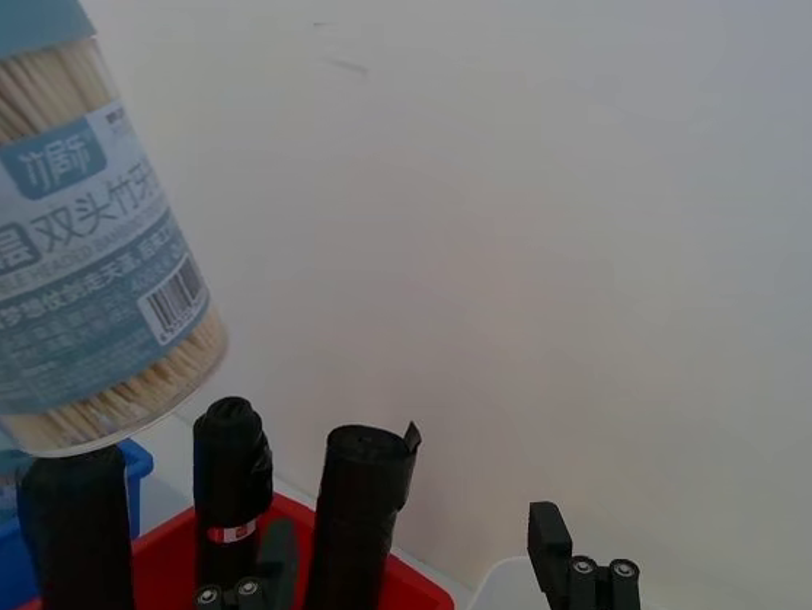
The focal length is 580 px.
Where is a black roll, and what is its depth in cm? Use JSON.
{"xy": [370, 462], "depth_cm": 29.1}
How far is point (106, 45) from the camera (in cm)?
49.8
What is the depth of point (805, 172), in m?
0.270
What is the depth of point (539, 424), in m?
0.378
